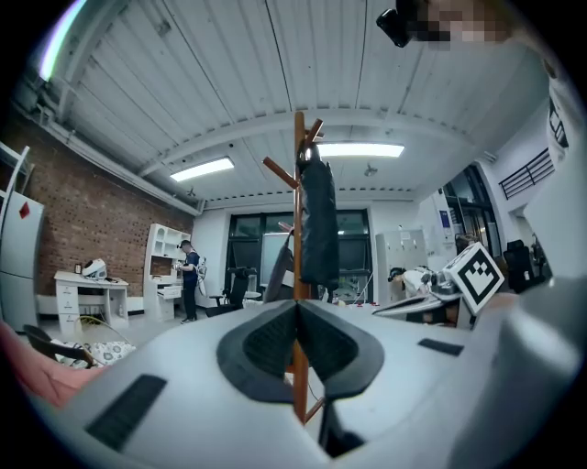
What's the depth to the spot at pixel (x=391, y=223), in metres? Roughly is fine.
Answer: 2.5
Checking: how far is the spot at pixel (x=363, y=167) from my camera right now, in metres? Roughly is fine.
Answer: 2.0
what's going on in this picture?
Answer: a gripper faces a wooden coat stand with dark items hanging on it, in a room with a brick wall, desks and a person standing in the background.
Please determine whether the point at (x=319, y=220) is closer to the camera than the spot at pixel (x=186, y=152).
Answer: Yes
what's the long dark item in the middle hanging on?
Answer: a wooden coat stand
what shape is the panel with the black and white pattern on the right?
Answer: square
